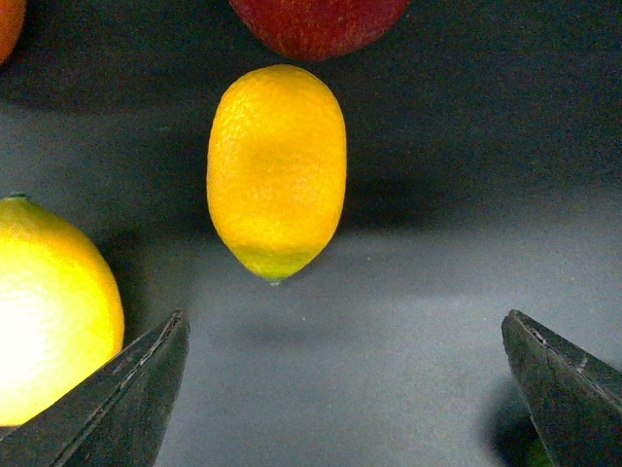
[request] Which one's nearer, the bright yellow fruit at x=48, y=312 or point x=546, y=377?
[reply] point x=546, y=377
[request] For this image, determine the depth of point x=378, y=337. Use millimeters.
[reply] 166 mm
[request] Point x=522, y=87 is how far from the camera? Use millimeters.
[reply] 165 mm
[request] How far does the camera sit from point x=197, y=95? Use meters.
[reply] 0.168 m
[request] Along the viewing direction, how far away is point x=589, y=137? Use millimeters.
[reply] 164 mm
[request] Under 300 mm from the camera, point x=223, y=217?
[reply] yes
